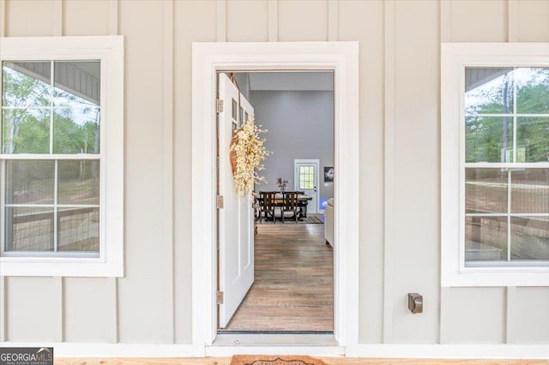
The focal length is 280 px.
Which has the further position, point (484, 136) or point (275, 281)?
point (275, 281)

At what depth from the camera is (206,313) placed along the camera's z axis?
6.83 ft

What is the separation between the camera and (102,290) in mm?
2082

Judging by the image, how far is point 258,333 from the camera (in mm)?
2260

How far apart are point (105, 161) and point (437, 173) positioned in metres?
2.44

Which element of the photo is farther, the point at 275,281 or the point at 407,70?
the point at 275,281

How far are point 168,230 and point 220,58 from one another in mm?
1317

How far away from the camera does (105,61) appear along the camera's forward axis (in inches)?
81.4

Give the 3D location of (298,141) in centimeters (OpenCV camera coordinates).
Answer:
(102, -170, 1170)

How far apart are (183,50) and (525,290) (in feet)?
10.1

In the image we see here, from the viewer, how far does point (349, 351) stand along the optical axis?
2061 millimetres

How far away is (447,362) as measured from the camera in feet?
6.63

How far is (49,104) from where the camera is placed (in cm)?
210

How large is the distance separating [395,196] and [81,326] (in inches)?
99.2

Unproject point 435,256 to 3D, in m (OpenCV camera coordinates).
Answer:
(1.18, 0.54, 2.06)

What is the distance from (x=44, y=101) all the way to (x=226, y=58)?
4.62 feet

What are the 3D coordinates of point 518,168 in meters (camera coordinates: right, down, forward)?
(1.80, -0.10, 2.07)

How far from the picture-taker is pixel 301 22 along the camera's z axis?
2.06 metres

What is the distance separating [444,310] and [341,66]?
1.93 meters

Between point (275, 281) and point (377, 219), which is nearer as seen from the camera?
point (377, 219)

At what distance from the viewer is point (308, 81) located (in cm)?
1098
